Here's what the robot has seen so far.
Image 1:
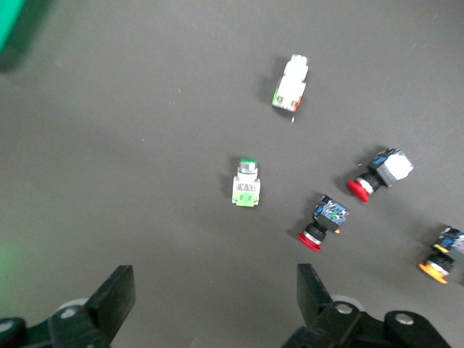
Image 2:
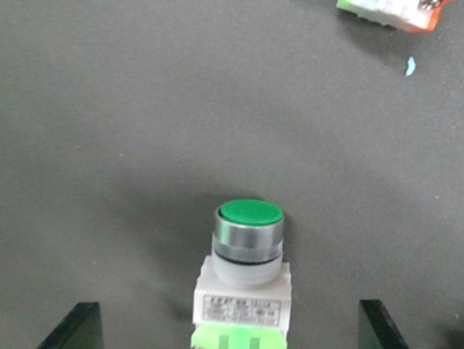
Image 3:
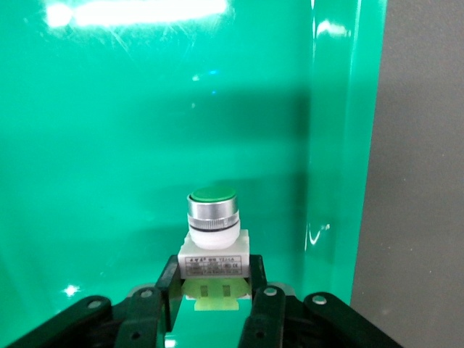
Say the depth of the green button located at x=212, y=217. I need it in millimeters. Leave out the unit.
141

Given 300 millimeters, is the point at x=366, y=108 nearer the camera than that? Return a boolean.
true

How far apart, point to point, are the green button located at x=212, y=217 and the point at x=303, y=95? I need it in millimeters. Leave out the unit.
88

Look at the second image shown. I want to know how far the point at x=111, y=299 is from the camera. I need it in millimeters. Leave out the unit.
205

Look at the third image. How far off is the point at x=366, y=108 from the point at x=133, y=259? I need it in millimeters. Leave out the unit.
180

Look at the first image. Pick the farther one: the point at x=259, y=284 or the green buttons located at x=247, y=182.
point at x=259, y=284

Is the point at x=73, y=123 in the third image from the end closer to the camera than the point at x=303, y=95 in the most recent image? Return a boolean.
false

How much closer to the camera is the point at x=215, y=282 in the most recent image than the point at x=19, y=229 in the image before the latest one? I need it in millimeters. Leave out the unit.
53

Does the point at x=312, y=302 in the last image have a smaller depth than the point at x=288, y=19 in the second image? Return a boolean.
true

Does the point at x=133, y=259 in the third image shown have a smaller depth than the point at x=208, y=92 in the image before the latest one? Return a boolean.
false

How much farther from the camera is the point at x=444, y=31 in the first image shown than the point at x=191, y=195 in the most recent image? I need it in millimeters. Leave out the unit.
200

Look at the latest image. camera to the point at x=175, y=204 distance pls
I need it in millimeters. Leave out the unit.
188

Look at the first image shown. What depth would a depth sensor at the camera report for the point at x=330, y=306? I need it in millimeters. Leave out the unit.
108

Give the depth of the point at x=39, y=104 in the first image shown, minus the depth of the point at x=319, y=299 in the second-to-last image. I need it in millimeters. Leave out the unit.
189

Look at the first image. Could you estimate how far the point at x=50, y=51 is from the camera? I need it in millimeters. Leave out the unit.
367

